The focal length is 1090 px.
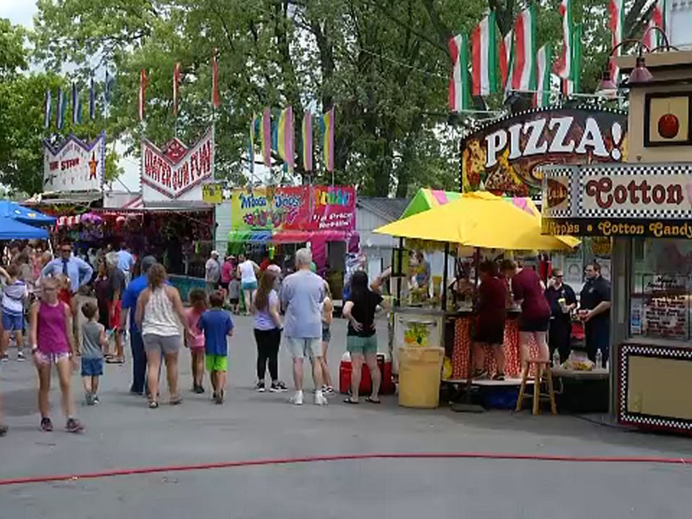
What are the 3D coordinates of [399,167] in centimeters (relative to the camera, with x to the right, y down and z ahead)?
(197, -337, 3977)

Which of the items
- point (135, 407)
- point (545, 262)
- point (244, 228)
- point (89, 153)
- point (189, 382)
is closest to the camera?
point (135, 407)

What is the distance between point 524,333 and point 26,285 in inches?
329

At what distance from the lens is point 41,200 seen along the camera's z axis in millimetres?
38972

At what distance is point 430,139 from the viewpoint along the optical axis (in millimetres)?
40232

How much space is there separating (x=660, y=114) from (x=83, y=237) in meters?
28.4

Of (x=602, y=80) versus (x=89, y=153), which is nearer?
(x=602, y=80)

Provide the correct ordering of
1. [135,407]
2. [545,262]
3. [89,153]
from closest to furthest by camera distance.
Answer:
[135,407] → [545,262] → [89,153]

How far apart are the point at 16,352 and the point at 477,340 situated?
8.16 meters

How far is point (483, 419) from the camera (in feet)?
39.3

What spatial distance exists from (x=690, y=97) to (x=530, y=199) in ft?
13.9

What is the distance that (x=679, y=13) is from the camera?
82.8 feet

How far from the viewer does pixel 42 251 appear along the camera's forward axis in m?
23.0

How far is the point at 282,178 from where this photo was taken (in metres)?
36.0

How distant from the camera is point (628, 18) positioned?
29221mm

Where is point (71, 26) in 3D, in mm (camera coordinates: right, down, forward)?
(-11404, -9695, 45194)

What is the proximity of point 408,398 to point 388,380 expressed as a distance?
42.2 inches

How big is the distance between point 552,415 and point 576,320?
524 cm

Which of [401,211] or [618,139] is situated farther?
[401,211]

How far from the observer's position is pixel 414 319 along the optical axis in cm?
1349

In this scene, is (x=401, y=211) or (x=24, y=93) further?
(x=24, y=93)

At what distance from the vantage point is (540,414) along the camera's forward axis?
12.4m

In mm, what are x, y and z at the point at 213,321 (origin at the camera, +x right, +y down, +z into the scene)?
(-1568, 727, 12806)
